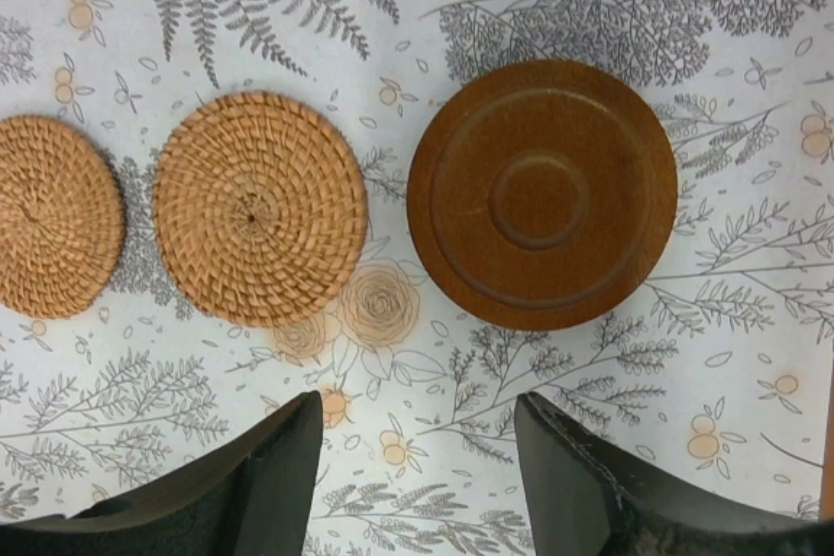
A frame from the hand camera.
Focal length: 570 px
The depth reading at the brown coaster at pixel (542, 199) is 23.4 centimeters.
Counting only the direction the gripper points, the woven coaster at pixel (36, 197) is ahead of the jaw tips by 14.8 centimeters.
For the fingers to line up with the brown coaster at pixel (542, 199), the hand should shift 5.1 centimeters to the right.
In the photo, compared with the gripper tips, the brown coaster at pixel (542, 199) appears higher.
